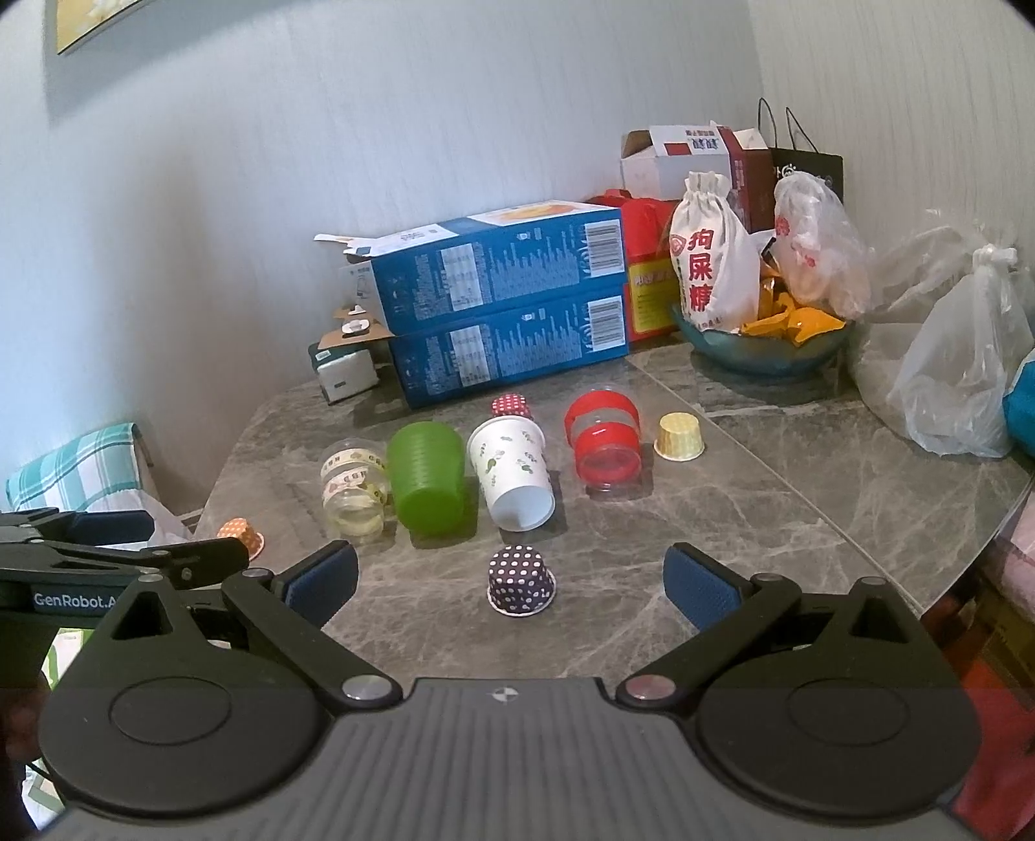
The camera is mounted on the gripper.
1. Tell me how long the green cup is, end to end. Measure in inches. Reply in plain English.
Physically, the green cup is about 3.9 in in length.
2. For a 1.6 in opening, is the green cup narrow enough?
no
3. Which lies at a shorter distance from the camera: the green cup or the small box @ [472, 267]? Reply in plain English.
Between the small box @ [472, 267] and the green cup, the nearer to the camera turns out to be the green cup.
